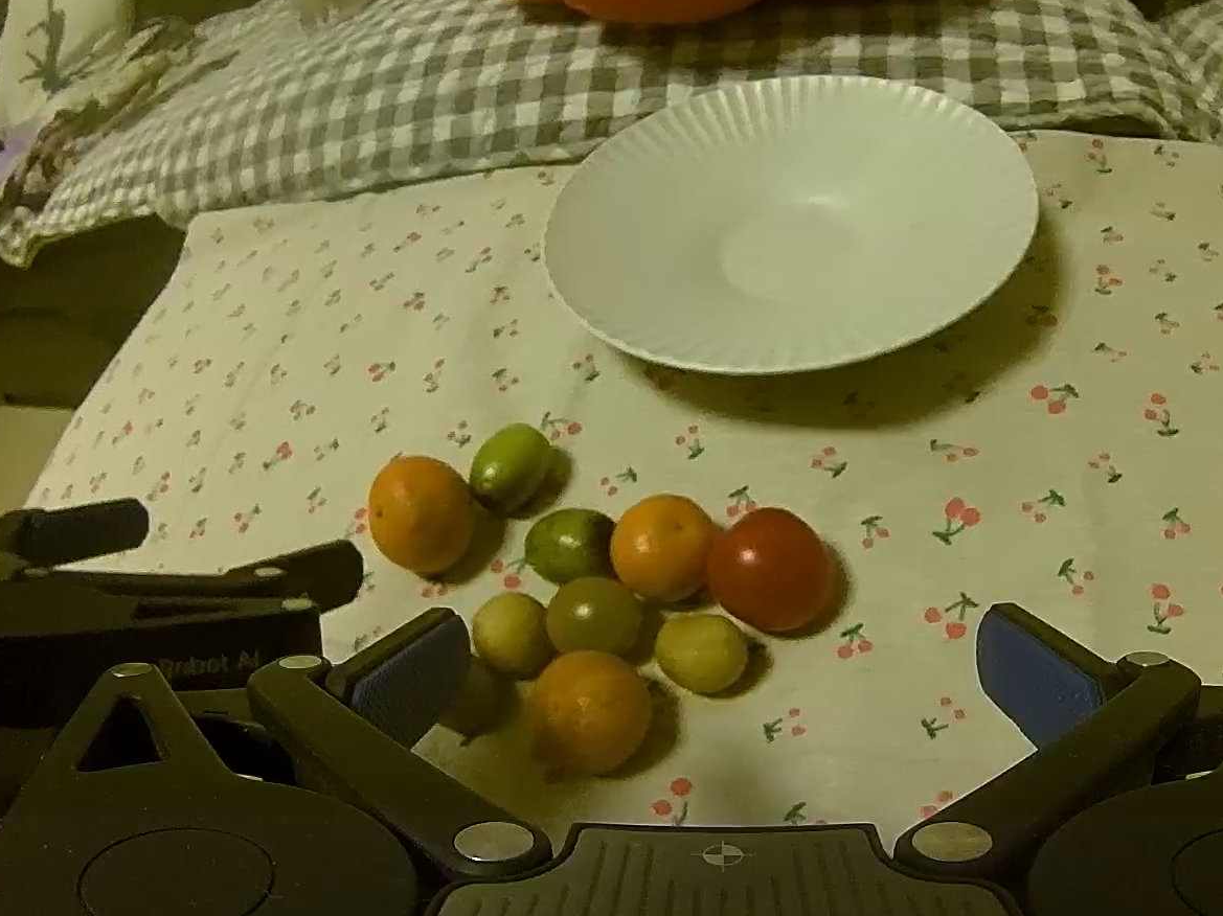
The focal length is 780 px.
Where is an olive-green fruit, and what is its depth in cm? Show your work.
Position in the image: (594, 616)
Edge pixels: (547, 613), (647, 618)
Size in the image = sqrt((647 - 547)**2 + (618 - 613)**2) = 100 px
True size ~ 3.2 cm
Depth = focal length * true size / size in the image = 780 * 3.2 / 100 = 25.0 cm
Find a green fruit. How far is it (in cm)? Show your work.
Position in the image: (511, 467)
Edge pixels: (479, 501), (544, 436)
Size in the image = sqrt((544 - 479)**2 + (501 - 436)**2) = 92 px
True size ~ 3.5 cm
Depth = focal length * true size / size in the image = 780 * 3.5 / 92 = 29.7 cm
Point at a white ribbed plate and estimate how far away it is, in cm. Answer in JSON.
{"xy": [620, 290], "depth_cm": 31.8}
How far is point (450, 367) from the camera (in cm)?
34.1
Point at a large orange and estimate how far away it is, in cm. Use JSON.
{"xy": [419, 514], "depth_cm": 25.6}
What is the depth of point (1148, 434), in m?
0.26
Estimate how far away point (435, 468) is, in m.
0.27
